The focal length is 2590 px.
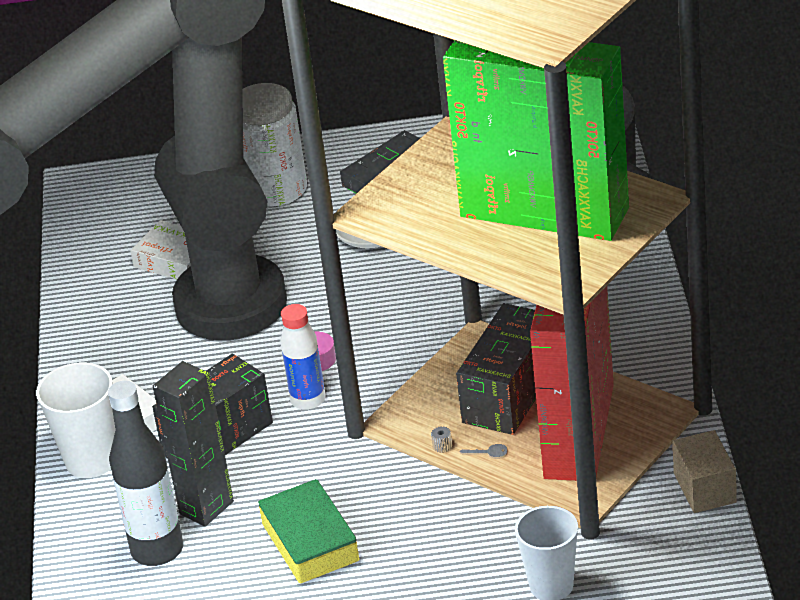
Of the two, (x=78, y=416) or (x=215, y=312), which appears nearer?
(x=78, y=416)

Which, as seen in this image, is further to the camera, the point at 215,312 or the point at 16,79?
the point at 215,312

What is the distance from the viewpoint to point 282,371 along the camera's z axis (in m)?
3.090

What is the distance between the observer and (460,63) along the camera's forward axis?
2648 millimetres

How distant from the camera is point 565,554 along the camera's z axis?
2.700 m

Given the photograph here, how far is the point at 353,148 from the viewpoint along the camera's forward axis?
343.7 centimetres

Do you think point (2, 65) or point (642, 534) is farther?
point (2, 65)

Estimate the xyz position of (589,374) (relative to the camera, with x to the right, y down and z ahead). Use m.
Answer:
(0.205, 0.080, 2.793)

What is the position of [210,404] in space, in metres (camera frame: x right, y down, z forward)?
(-0.207, 0.114, 2.821)

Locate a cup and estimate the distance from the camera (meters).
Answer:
(79, 416), 2.902 meters

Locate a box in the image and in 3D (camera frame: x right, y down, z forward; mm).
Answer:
(519, 138), at (124, -167, 2680)

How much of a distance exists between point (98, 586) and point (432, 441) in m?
0.411

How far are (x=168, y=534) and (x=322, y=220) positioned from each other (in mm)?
385

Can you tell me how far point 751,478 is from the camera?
162.25 inches

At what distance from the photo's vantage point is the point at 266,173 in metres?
3.311

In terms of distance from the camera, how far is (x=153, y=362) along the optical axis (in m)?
3.128

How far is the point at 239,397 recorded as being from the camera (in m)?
2.957

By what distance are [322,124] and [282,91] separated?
1.723 meters

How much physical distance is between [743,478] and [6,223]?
5.081 feet
